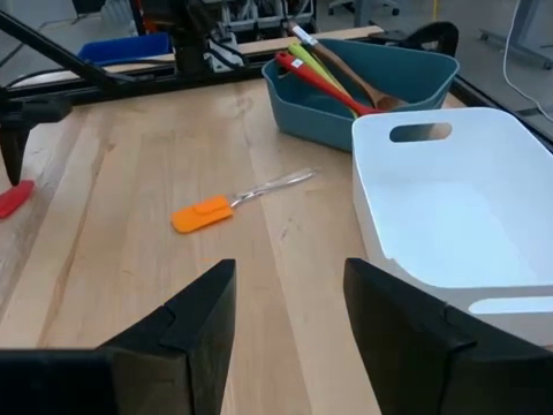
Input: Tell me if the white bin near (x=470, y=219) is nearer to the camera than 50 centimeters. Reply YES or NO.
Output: YES.
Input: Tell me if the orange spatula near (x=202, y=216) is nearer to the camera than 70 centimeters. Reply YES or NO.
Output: YES.
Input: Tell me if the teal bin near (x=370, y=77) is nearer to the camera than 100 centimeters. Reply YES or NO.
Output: YES.
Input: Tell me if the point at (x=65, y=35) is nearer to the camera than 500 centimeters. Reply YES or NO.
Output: YES.
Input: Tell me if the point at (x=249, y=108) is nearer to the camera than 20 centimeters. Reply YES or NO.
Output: NO.
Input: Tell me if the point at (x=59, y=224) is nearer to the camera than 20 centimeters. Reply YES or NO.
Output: NO.
